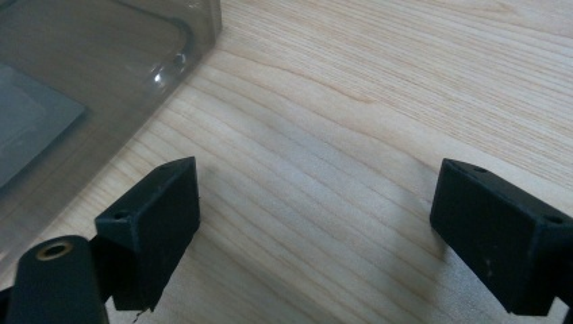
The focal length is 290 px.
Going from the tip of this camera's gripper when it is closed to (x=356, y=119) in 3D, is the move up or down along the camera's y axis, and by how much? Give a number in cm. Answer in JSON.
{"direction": "up", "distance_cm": 2.4}

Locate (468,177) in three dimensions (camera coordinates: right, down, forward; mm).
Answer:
(46, 4, 74)

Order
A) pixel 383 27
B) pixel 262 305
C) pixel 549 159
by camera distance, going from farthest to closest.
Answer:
pixel 383 27 > pixel 549 159 > pixel 262 305

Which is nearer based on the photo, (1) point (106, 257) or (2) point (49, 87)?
(1) point (106, 257)

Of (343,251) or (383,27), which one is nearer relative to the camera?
(343,251)

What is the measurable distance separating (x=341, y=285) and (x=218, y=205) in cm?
4.8

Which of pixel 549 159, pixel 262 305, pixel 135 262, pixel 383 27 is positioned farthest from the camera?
pixel 383 27

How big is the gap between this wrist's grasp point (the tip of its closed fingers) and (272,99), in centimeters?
3.8

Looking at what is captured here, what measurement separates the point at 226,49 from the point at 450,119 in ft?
0.342

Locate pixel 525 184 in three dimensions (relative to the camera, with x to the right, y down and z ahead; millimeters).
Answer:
(87, 8, 106)

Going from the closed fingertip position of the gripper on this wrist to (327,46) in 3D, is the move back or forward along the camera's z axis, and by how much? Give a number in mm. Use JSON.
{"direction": "forward", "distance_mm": 27}

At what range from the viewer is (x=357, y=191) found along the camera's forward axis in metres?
0.105

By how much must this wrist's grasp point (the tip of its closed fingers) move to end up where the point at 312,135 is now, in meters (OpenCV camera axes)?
(0.002, -0.017, 0.004)

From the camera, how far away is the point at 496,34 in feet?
0.470

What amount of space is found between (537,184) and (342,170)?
7.1cm

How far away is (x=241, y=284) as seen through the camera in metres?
0.091

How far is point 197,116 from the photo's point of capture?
4.76 inches

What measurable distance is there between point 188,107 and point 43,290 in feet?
0.287

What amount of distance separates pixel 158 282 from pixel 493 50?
167mm

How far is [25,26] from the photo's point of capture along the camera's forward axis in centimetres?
14.6

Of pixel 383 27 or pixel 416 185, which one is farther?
pixel 383 27

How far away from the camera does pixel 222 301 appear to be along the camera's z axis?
8.9cm

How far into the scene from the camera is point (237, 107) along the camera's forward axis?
0.404ft

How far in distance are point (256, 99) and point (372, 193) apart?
6.1cm

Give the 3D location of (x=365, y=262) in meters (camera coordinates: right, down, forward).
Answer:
(0.025, 0.032, 0.094)

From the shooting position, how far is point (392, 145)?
0.114 meters

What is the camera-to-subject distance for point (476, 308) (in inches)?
3.44
